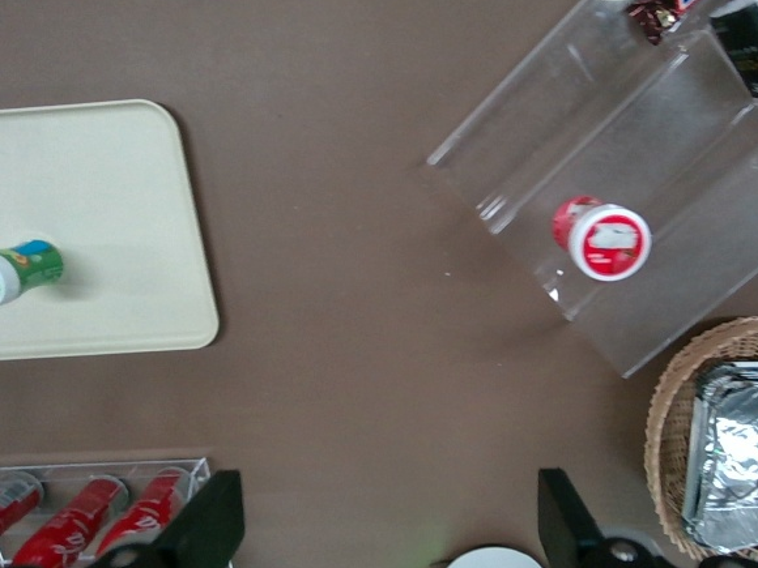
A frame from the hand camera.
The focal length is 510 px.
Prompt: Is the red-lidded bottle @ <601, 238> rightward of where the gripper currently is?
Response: yes

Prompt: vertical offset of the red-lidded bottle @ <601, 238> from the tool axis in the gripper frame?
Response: 70 millimetres up

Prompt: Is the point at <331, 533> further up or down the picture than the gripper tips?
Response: down

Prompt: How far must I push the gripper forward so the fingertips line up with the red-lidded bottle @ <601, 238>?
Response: roughly 214 millimetres

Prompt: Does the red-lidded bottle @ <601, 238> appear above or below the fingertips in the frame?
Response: above

